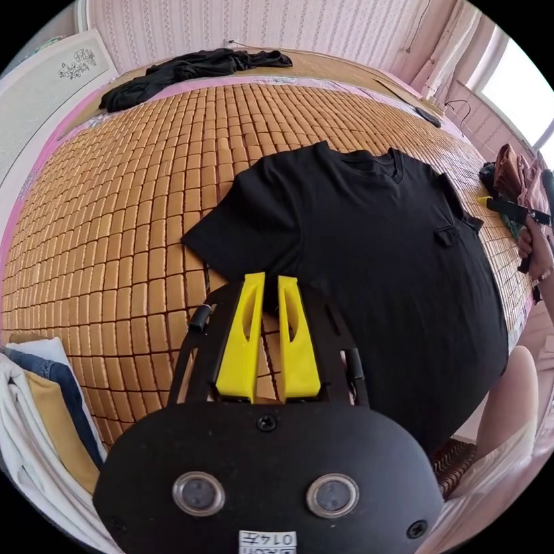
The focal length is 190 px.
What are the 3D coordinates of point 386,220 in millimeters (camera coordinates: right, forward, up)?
(192, 289, 98)

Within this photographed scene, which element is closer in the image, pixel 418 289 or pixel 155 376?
pixel 155 376

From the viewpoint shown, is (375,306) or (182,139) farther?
(182,139)

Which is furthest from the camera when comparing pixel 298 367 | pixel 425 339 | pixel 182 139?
pixel 182 139

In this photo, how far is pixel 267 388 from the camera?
198 mm

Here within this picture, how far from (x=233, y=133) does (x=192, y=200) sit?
0.199 meters

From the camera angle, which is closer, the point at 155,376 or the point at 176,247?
the point at 155,376

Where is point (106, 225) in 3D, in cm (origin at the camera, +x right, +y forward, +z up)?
(-28.9, 23.5, 8.7)

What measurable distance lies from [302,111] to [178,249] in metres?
0.489

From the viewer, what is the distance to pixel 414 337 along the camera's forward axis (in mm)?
231

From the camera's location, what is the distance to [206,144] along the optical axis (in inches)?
11.92

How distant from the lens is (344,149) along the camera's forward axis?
0.348 m

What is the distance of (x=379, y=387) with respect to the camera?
206 millimetres

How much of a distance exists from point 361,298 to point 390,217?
169 millimetres

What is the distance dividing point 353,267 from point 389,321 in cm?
9.2

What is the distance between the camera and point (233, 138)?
1.032 ft

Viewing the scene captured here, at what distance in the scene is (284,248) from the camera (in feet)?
0.805

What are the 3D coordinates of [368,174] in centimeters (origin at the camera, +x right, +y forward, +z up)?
(18.1, 31.4, 20.0)

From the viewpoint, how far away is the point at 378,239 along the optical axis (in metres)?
0.274

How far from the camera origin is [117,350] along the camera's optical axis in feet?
0.607

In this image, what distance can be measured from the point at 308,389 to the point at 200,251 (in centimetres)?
21.9

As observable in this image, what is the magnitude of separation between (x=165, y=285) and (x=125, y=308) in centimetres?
6.9

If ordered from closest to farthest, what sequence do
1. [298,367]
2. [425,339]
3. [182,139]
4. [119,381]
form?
[298,367] → [119,381] → [425,339] → [182,139]
